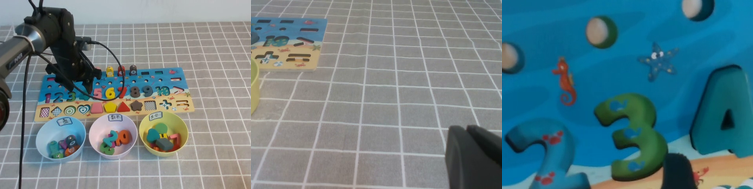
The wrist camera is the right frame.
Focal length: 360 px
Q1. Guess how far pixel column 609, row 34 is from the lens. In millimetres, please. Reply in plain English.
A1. Pixel column 609, row 34 has a depth from the camera of 142 millimetres.

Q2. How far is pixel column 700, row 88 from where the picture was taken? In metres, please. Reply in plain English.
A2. Measured from the camera, pixel column 700, row 88 is 0.149 metres away.

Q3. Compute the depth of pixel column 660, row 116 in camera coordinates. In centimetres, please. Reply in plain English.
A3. Relative to the camera, pixel column 660, row 116 sits at a depth of 15.1 centimetres.

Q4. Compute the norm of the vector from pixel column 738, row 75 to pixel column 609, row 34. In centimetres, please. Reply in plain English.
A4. The Euclidean distance from pixel column 738, row 75 to pixel column 609, row 34 measures 5.4 centimetres.

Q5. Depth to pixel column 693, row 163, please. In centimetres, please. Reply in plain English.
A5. In this image, the depth of pixel column 693, row 163 is roughly 15.9 centimetres.

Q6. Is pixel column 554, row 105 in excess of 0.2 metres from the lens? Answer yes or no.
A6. no

